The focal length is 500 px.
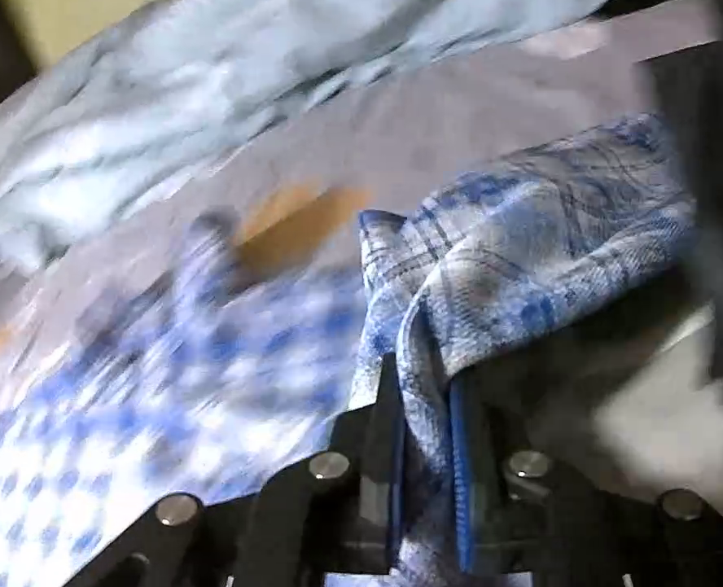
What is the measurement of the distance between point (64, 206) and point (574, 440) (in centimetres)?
77.9

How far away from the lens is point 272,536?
6.2cm

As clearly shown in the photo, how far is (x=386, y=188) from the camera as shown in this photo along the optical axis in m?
0.379

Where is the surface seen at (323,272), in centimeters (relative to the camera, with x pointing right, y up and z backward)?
(-2.4, 1.3, -32.2)

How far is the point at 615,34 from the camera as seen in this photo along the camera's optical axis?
15.24 inches

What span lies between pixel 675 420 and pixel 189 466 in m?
0.232

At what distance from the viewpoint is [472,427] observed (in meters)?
0.085

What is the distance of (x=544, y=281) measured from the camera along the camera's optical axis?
119 millimetres

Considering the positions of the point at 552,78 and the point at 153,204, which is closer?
the point at 552,78

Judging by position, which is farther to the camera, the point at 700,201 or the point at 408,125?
the point at 408,125

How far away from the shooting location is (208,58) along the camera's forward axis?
1.950 ft

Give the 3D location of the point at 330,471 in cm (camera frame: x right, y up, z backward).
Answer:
(-0.5, -2.8, -7.6)

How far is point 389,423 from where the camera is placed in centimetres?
8.7

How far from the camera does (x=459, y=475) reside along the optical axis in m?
0.077

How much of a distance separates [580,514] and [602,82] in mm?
371

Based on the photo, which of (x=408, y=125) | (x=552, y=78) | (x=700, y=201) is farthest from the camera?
(x=408, y=125)

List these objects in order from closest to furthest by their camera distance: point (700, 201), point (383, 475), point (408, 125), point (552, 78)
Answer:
point (383, 475), point (700, 201), point (552, 78), point (408, 125)

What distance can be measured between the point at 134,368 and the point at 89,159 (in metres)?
0.444

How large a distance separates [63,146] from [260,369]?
602mm

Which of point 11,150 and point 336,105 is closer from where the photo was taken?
point 336,105

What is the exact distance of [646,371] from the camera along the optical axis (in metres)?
0.164

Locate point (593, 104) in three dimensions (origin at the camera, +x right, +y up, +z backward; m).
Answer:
(0.167, 0.136, -0.318)

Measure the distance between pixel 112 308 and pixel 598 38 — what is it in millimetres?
521
